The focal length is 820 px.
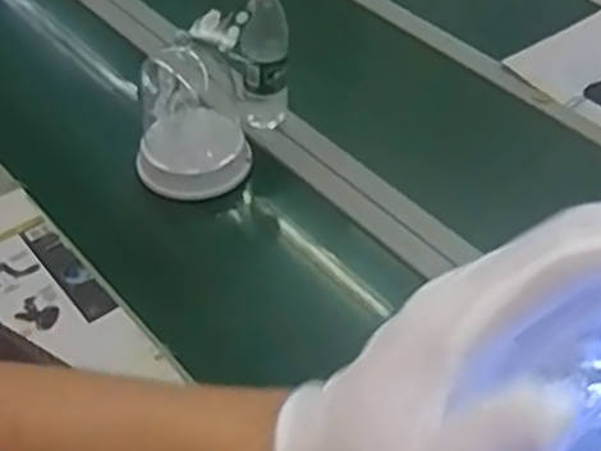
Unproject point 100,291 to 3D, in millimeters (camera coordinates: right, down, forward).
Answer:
(-244, 81, 1004)

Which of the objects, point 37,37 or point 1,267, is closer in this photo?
point 1,267

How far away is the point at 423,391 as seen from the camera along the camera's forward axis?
0.717 feet

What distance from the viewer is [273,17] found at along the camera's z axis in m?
1.092

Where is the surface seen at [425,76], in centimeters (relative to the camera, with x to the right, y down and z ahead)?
(29.5, -35.2, 191.5)

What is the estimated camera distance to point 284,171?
1266 mm

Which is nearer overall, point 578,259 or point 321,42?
point 578,259

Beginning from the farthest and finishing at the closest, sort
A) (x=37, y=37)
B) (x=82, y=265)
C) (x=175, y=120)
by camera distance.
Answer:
(x=37, y=37), (x=175, y=120), (x=82, y=265)

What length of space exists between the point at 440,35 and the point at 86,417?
1.240m

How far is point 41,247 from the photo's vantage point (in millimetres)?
1026

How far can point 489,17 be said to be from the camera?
165.9 cm

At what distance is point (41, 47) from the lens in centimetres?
155.2

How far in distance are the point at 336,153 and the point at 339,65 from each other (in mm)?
766

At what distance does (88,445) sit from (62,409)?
0.80 inches

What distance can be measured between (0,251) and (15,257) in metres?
0.029

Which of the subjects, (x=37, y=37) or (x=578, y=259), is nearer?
(x=578, y=259)

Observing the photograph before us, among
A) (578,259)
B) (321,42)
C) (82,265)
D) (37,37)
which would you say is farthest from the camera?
(321,42)

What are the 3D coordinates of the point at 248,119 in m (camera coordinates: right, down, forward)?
(-0.074, -0.153, 1.184)

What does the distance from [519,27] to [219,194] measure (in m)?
0.857

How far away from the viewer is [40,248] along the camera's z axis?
1.026 meters

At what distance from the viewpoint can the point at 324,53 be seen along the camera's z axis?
192.9 centimetres

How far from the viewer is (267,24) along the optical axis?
1105mm

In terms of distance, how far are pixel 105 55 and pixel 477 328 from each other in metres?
1.462
